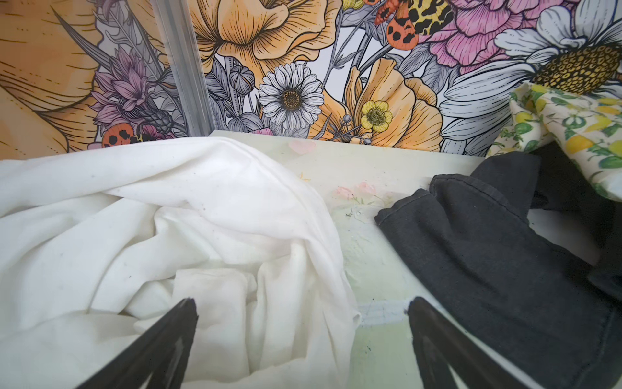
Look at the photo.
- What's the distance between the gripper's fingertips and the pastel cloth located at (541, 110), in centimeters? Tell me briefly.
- approx 39 cm
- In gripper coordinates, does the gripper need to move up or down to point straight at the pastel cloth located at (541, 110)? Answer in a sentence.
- Move up.
